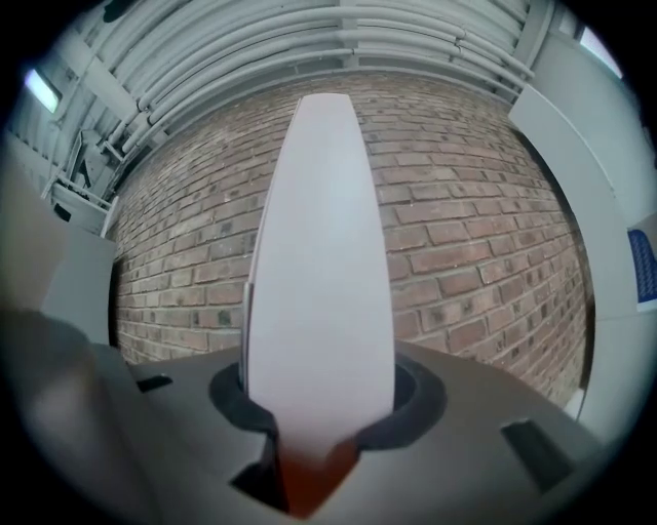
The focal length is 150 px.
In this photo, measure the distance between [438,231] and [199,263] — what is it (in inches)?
24.43

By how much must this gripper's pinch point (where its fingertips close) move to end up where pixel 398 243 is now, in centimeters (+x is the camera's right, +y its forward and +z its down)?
(15.9, 20.7, -8.9)

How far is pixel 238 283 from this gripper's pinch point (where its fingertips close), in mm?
302

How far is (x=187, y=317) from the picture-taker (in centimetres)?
32.6

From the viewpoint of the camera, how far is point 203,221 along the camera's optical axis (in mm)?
397

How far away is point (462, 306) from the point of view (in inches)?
10.35

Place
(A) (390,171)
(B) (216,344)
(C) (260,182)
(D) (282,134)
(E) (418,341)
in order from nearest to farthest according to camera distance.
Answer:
(E) (418,341), (B) (216,344), (A) (390,171), (C) (260,182), (D) (282,134)

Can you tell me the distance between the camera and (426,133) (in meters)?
0.40

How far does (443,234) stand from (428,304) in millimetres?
165

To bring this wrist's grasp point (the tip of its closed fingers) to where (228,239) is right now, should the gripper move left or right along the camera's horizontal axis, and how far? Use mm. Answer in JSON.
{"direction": "left", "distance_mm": 254}

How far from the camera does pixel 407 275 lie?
0.29 m

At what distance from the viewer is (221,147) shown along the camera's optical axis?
50.0 cm

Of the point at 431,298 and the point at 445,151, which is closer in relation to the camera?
the point at 431,298

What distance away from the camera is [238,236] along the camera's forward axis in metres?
0.36

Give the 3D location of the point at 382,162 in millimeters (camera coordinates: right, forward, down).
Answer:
(151, 374, -271)

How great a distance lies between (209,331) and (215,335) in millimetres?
20

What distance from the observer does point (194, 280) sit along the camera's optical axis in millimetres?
350

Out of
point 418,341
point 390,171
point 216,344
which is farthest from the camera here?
point 390,171

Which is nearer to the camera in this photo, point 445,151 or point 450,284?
point 450,284

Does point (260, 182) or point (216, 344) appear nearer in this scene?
point (216, 344)

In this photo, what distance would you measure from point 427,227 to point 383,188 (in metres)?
0.14

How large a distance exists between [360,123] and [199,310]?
765 mm

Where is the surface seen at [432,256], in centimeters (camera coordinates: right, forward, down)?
(22.7, 29.8, -0.8)

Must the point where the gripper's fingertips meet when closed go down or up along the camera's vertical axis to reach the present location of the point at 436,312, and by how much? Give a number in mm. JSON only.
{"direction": "down", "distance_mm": 52}

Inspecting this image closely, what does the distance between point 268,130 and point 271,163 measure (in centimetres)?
22.3

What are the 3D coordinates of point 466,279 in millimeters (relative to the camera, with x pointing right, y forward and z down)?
(308, 275, 42)

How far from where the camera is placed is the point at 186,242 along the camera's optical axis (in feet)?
1.28
